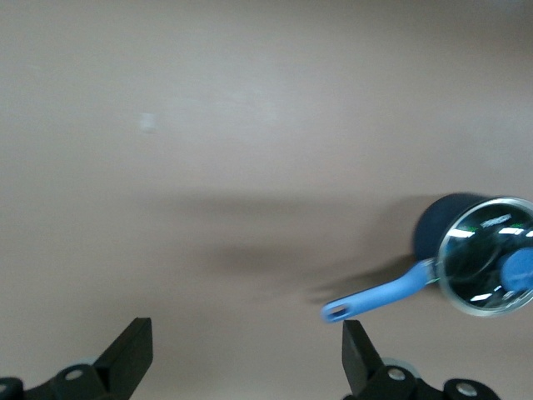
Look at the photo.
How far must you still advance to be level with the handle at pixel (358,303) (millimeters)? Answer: 262 mm
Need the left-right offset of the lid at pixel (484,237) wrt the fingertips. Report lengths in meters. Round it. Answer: 0.30 m right
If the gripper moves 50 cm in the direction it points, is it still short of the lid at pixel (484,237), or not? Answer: No
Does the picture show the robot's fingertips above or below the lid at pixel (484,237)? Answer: Below
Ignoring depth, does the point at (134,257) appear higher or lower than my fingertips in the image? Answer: Higher
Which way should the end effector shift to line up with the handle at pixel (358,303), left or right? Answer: Right
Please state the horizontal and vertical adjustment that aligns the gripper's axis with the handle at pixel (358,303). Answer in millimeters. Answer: 130 mm right, 96 mm down
